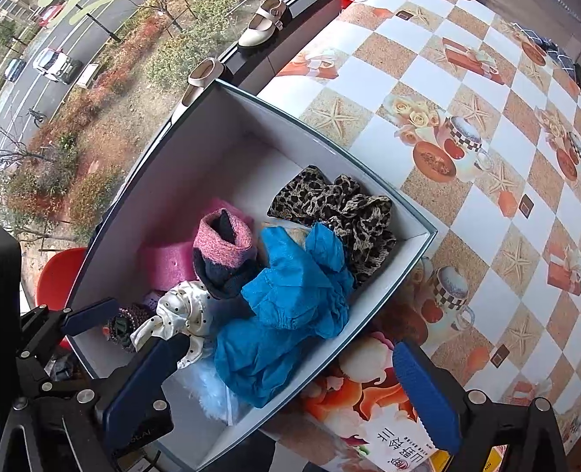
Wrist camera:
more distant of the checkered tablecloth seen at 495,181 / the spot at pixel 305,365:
checkered tablecloth seen at 495,181
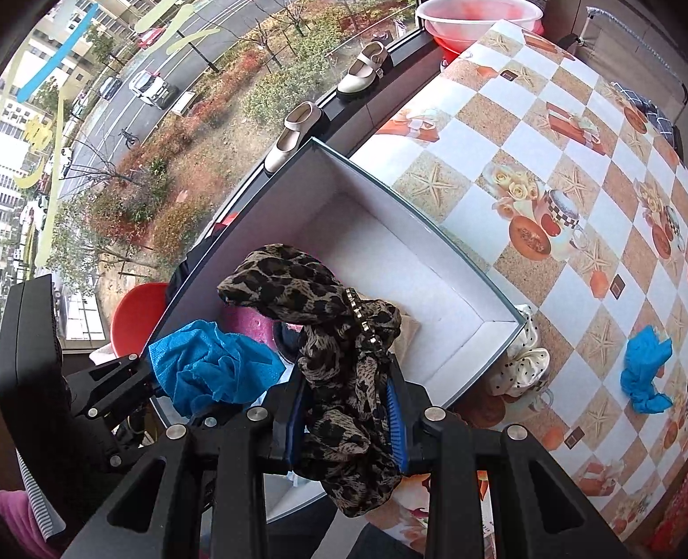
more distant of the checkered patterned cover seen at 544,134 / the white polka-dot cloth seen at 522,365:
checkered patterned cover
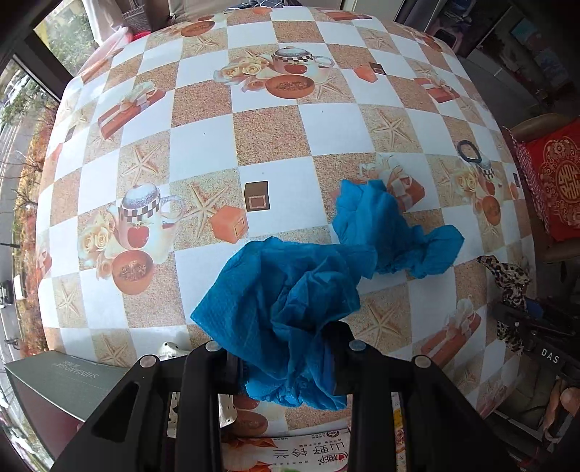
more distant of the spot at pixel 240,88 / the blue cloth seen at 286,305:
spot at pixel 240,88
